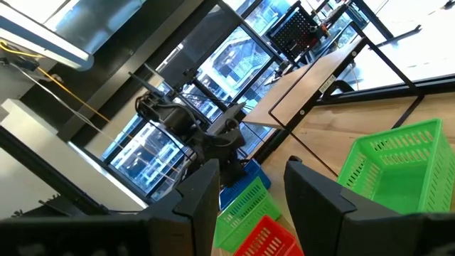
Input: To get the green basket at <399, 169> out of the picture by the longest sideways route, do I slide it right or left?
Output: left
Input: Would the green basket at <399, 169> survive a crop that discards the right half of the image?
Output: no
